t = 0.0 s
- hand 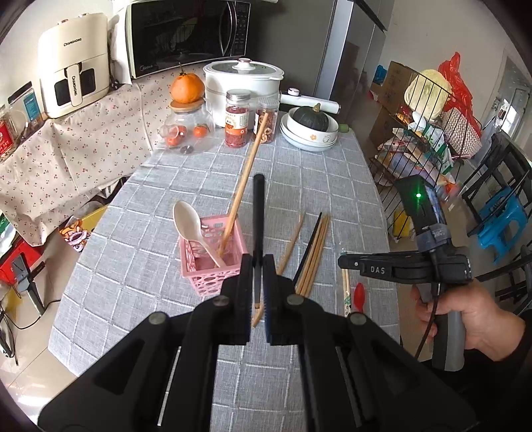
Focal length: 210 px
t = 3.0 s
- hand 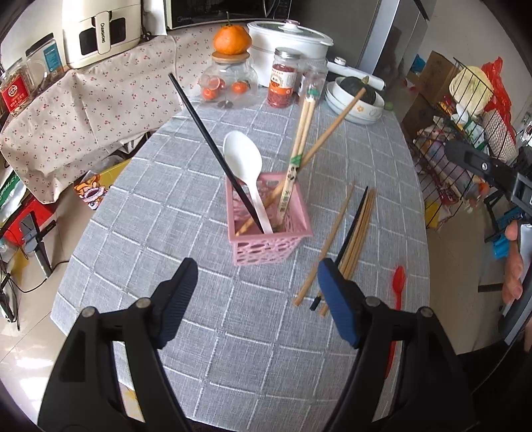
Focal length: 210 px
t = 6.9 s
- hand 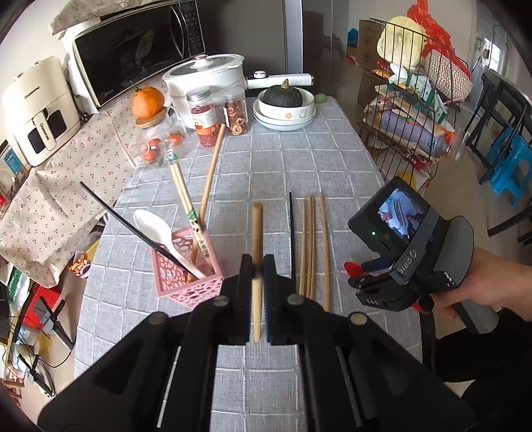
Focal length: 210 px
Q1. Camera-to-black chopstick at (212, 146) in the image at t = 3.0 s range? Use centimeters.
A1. 18.0 cm

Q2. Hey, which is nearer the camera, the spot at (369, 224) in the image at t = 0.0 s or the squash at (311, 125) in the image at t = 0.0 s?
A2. The spot at (369, 224) in the image at t = 0.0 s

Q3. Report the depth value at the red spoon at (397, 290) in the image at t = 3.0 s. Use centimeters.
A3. 25.1 cm

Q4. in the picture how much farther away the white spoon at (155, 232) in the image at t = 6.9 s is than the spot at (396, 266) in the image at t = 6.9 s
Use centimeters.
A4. 8.7 cm

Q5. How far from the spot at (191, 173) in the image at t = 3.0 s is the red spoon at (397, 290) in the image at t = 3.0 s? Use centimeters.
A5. 38.6 cm

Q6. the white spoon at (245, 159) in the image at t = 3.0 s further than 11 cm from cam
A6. Yes

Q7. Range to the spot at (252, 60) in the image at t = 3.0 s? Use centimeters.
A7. 42.5 cm

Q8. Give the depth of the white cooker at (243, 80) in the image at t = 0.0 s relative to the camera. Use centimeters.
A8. 43.2 cm

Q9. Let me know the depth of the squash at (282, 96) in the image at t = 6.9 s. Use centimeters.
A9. 43.3 cm

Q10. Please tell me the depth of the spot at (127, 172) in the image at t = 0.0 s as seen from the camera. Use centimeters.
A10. 55.1 cm

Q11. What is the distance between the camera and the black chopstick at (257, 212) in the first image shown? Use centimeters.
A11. 12.9 cm

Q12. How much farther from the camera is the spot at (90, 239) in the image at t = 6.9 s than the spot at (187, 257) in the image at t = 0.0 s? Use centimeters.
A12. 25.4 cm

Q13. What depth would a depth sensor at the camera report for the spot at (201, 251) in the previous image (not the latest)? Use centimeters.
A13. 26.1 cm

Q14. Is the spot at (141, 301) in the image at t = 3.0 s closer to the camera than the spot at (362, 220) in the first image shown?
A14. Yes

